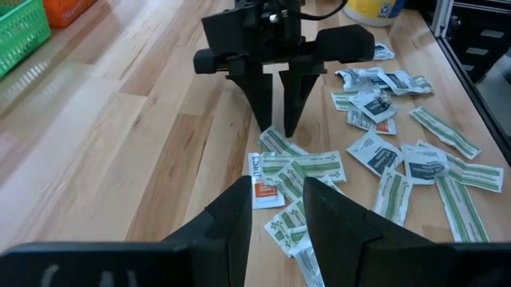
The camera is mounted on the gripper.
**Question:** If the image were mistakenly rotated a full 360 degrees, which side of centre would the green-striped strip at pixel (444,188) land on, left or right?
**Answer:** Right

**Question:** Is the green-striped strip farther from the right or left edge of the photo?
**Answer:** Left

